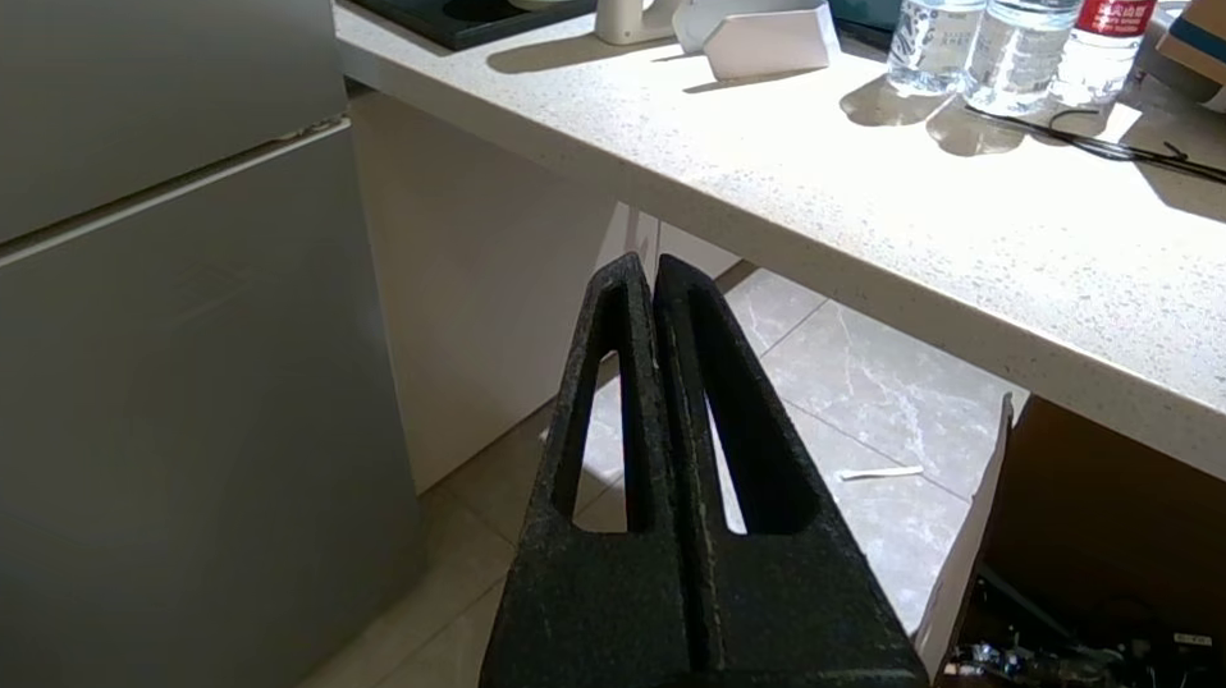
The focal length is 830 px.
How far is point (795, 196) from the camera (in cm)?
57.2
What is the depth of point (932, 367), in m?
1.637
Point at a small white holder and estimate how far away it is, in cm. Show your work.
Position in the image: (762, 28)
Opposite edges: (678, 38), (832, 24)
Size in pixels = sqrt((832 - 678)^2 + (38 - 24)^2) = 155 px
Physical size: about 13.8 cm
Depth = focal length * physical size / size in pixels = 830 * 13.8 / 155 = 73.9 cm
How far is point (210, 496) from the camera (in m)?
0.857
